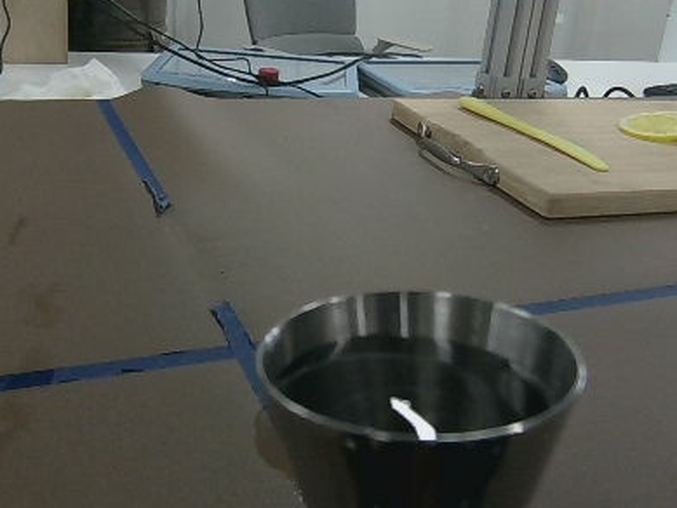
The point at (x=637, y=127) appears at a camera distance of 0.676 m.
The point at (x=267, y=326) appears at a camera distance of 0.362 m.
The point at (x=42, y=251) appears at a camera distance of 0.408 m.
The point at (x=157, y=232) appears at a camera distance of 0.444 m.
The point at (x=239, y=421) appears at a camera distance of 0.298 m.
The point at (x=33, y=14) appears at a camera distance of 1.169 m.
